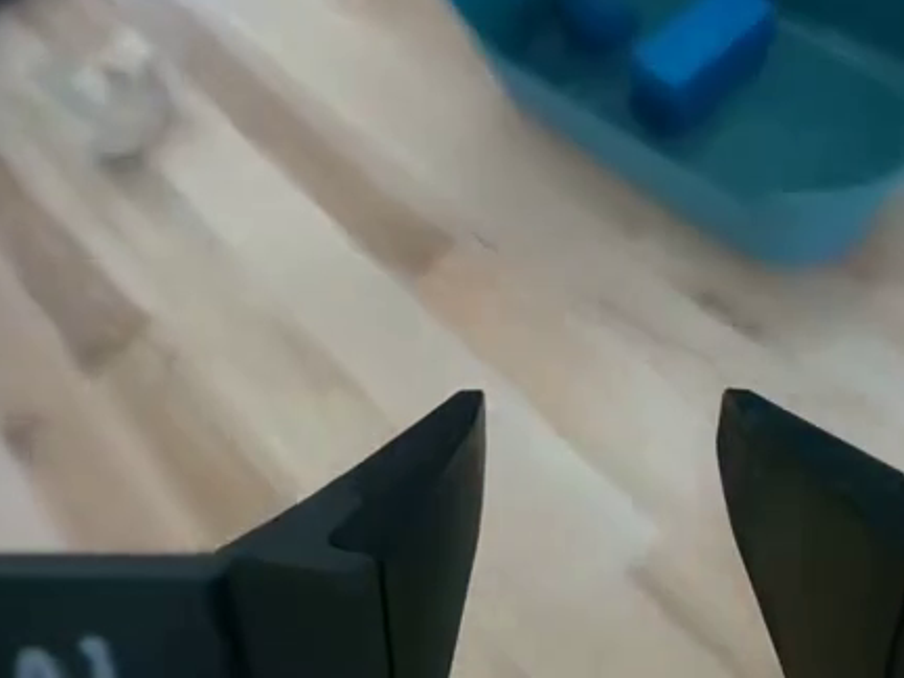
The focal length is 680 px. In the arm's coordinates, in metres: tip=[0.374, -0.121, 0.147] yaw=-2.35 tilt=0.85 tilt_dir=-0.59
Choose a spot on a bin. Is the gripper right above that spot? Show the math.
Bin: at (846, 166)
Where the gripper would land: (666, 547)
Error right in the picture ≈ 0.090 m
Error up in the picture ≈ 0.152 m
Picture right, in the arm's axes = (cos(yaw), sin(yaw)) = (cos(-2.35), sin(-2.35)) = (-0.703, -0.711)
Picture up, in the arm's axes = (-sin(yaw), cos(yaw)) = (0.711, -0.703)
Move = error right × picture right + error up × picture up = 0.090 × (-0.703, -0.711) + 0.152 × (0.711, -0.703) = (0.045, -0.171) m
Target = tip + move = (0.374, -0.121) + (0.045, -0.171) = (0.419, -0.292) m
Distance to move = √(0.045² + (-0.171)²) = 0.177 m
Lined up (within 0.02 m)? 0.177 ≥ 0.02, so no
